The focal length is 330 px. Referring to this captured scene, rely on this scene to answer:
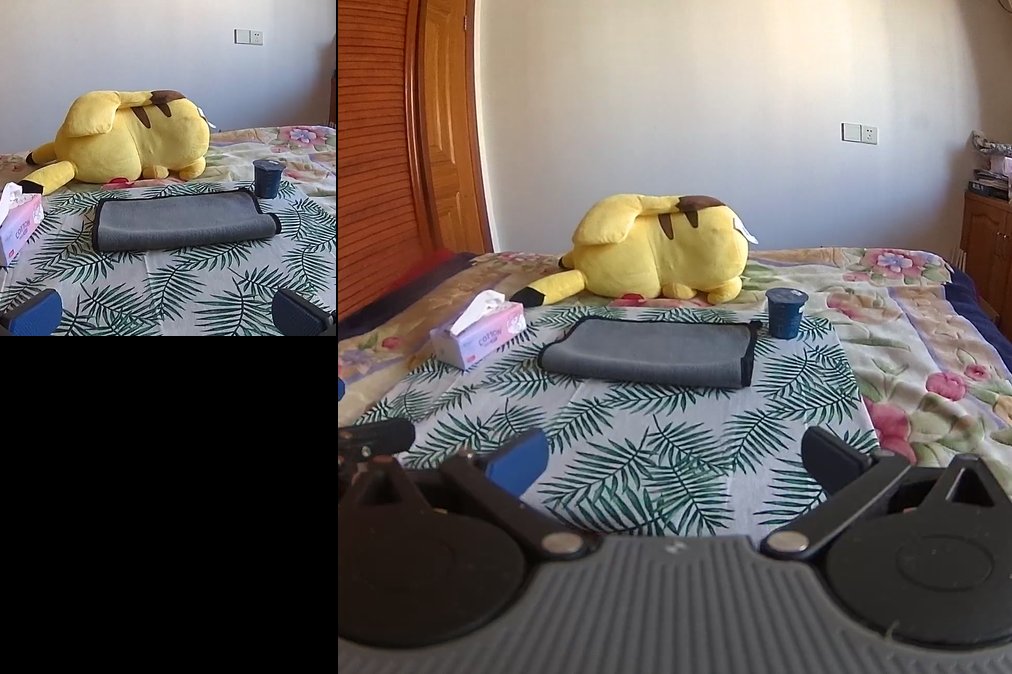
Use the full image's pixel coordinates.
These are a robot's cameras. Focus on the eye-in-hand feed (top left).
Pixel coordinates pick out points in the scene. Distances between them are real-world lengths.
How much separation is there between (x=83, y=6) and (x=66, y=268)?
152.8 cm

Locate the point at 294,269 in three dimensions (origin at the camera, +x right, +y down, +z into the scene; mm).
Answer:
(172, 133, 405)

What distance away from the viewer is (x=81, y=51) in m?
1.607

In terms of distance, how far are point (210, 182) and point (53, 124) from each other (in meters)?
1.264

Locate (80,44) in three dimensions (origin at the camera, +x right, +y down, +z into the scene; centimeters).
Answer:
(-44.9, -65.8, 159.5)

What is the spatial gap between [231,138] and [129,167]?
0.435 metres

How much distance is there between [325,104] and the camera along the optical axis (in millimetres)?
1867

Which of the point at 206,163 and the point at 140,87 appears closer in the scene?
the point at 206,163

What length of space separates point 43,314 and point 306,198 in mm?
619

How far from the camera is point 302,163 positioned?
88.5 centimetres

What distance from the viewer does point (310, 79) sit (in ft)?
5.925

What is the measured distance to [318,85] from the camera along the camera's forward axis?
5.984ft

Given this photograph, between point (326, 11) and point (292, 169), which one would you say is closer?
point (292, 169)

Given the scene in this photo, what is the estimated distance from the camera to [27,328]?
0.098 m

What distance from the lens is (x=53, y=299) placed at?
121 millimetres

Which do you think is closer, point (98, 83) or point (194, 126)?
point (194, 126)

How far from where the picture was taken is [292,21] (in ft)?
5.529
